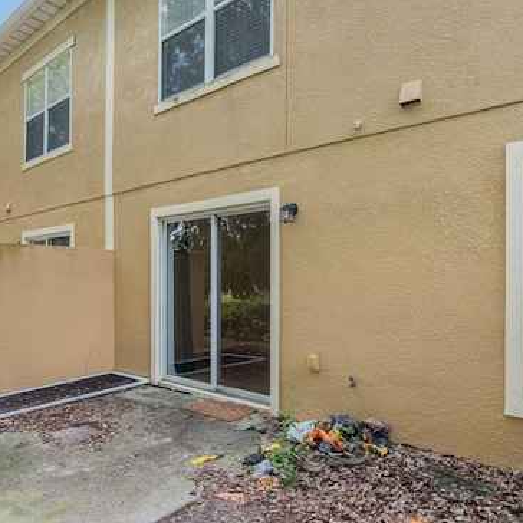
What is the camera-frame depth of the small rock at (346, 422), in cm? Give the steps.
Opposite edges: (330, 419), (359, 425)
Real size across the view ≈ 29.2 cm
Size in the image = √((359 - 330)² + (425 - 419)²) = 30 px
Focal length ≈ 430 px
Distance = focal length · real size / size in the image = 430 · 29.2 / 30 = 418.5 cm
